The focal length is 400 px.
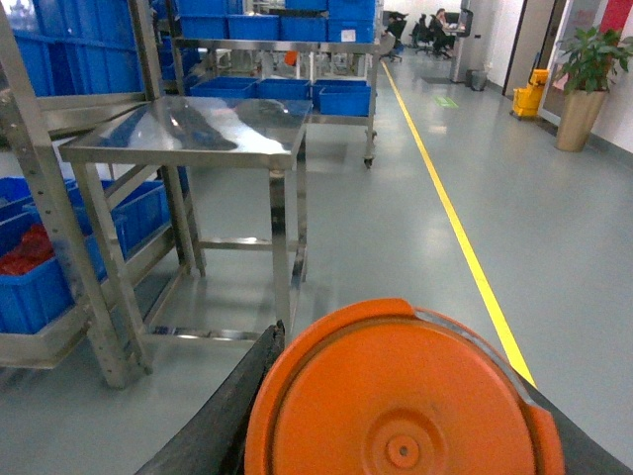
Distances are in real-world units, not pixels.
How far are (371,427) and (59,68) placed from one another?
54.12 inches

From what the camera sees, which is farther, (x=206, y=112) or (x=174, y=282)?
(x=174, y=282)

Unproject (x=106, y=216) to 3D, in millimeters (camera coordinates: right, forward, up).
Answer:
(-567, 1031, 79)

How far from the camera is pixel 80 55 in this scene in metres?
1.12

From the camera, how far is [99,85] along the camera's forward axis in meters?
1.20

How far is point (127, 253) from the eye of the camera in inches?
56.63

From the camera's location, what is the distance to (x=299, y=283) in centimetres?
148.2

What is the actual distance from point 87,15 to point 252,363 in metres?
1.42

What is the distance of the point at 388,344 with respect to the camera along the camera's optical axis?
2.62 inches

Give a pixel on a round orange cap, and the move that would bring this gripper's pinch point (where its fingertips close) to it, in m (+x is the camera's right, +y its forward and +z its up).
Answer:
(401, 396), offset (0.003, -0.037, -0.001)

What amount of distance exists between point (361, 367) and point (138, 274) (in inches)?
60.83

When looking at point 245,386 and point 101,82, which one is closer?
point 245,386

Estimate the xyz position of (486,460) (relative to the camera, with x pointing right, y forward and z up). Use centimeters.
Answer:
(2.7, 6.7, -3.6)

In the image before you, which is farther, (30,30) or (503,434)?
(30,30)

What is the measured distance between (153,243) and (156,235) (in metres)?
0.06

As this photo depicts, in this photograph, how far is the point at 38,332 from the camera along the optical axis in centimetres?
100.0

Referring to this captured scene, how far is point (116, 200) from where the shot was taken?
107.2cm

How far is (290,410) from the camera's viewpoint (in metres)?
0.07
